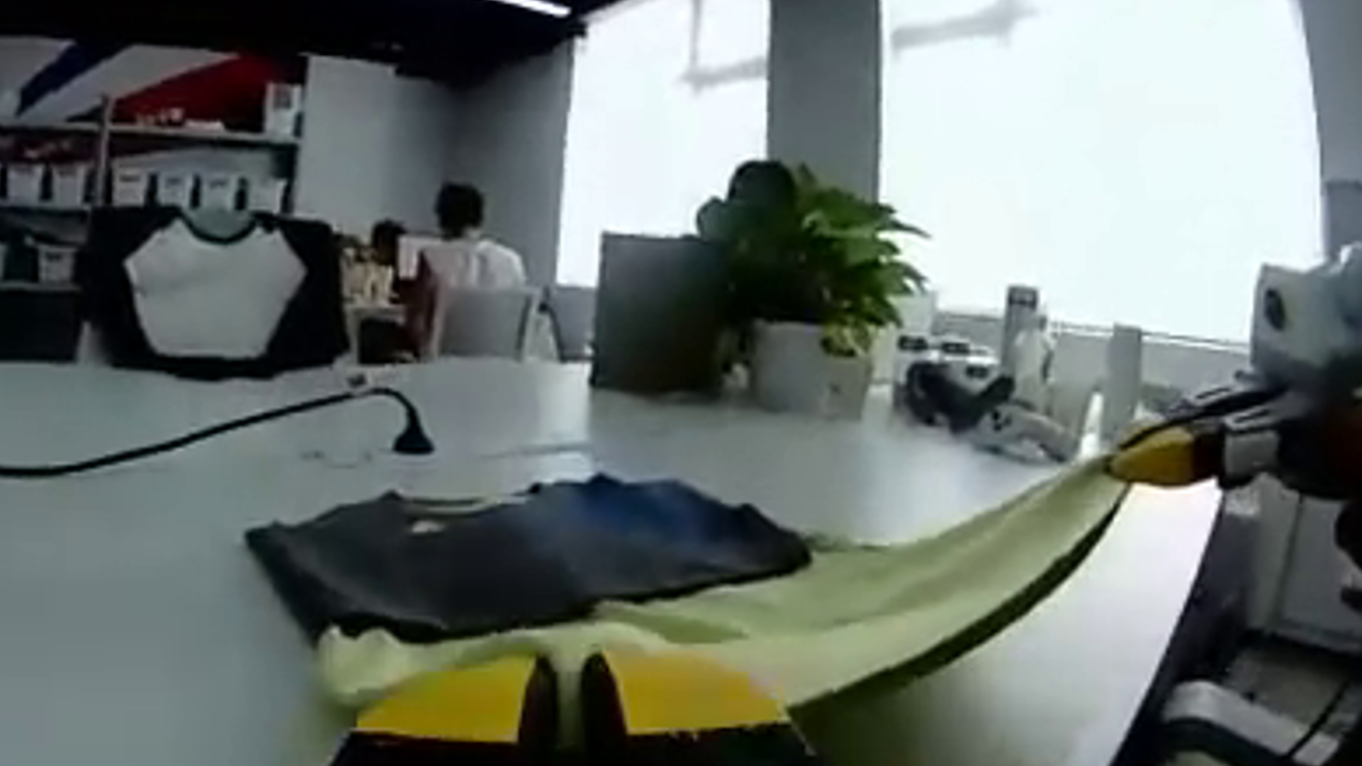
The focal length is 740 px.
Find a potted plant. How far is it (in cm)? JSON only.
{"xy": [821, 274], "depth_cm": 103.7}
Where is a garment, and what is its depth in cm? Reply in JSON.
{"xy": [386, 564], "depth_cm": 37.3}
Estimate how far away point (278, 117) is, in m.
4.844
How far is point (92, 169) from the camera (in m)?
4.178
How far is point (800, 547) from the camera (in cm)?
43.7
